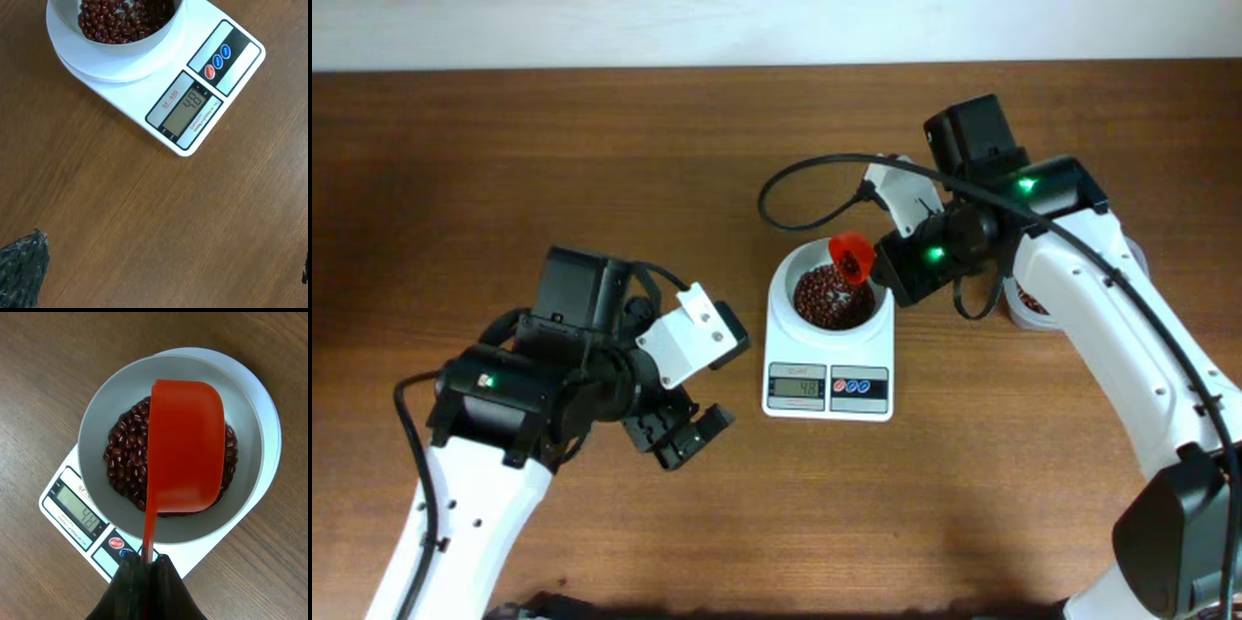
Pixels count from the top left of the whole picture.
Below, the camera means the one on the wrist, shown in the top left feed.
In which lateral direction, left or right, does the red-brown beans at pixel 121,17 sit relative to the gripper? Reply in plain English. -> Compared with the jaws, the red-brown beans at pixel 121,17 is off to the left.
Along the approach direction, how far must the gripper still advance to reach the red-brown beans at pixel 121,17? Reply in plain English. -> Counting only the direction the gripper points, the red-brown beans at pixel 121,17 is ahead of the jaw tips by 0.229 m.
